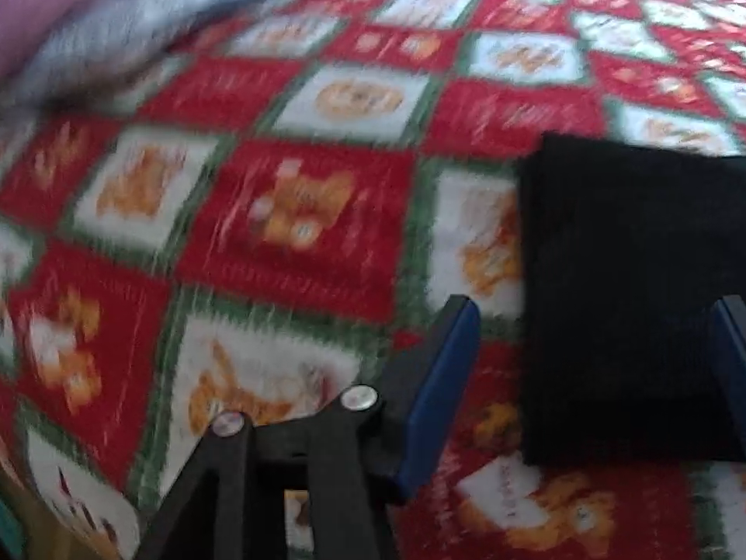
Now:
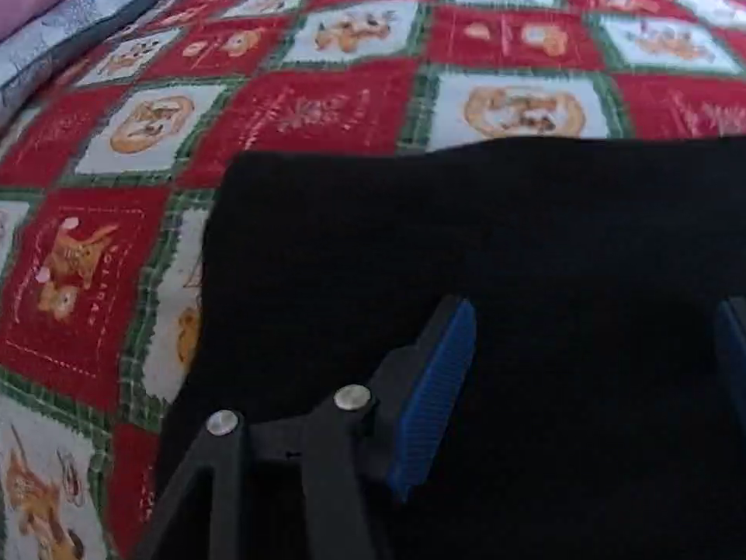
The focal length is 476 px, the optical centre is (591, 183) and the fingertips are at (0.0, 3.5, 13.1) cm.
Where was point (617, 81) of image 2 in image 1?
[737, 127]
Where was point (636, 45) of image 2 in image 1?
[740, 102]
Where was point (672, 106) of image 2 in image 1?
out of view
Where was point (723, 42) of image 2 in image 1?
out of view
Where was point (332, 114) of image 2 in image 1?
[548, 119]
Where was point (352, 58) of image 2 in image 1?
[536, 79]
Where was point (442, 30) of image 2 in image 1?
[600, 70]
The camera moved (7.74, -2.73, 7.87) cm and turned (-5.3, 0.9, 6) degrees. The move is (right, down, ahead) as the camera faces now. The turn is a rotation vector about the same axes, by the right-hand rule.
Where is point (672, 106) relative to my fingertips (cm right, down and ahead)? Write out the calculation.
Same point in image 1: out of view, so can't triangulate
Depth by eye ≈ 22.5 cm
Right of the camera = (x − centre x) × depth ÷ focal length = (672 − 591) × 22.5 ÷ 476 = 3.8 cm
Down from the camera = (y − centre y) × depth ÷ focal length = (106 − 183) × 22.5 ÷ 476 = -3.6 cm
Offset = (right, down, depth) − fingertips = (3.8, -3.6, 22.5) − (0.0, 3.5, 13.1) = (3.8, -7.1, 9.4) cm
If I closed now, would that point be between the fingertips? no
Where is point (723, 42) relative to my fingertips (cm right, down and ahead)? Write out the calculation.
Same point in image 1: out of view, so can't triangulate
Depth by eye ≈ 31.5 cm
Right of the camera ≈ 9.3 cm
Down from the camera ≈ -9.9 cm
Offset = (right, down, depth) − fingertips = (9.3, -9.9, 31.5) − (0.0, 3.5, 13.1) = (9.3, -13.4, 18.4) cm
If I closed now, would that point be between the fingertips? no
